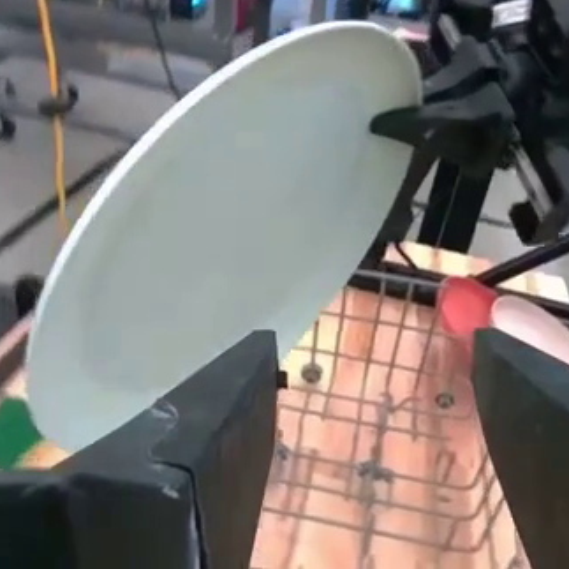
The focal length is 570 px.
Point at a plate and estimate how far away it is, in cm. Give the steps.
Position in the image: (215, 247)
Edge pixels: (54, 441), (386, 32)
Size in the image = √((386 - 54)² + (441 - 32)²) = 527 px
Real size ≈ 23.5 cm
Depth = focal length × real size / size in the image = 570 × 23.5 / 527 = 25.4 cm
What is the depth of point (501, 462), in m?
0.093
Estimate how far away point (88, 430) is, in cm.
25.6
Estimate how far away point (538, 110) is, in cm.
33.6
